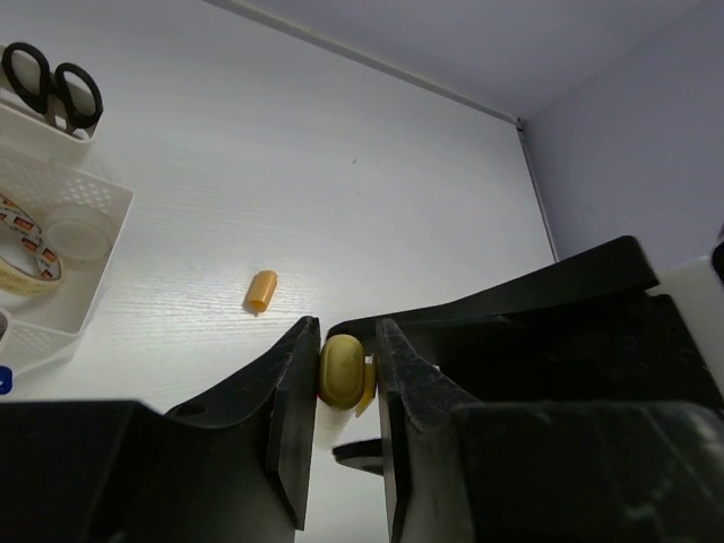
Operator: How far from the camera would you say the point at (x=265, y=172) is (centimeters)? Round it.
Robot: 53 cm
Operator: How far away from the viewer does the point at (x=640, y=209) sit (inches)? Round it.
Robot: 31 in
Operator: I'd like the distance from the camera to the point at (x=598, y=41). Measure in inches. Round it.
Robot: 31 in
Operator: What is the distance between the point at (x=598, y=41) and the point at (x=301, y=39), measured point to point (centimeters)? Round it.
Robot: 54 cm
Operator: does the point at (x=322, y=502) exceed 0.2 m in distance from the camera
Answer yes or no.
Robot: yes
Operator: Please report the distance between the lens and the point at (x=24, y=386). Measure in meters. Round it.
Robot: 0.34 m
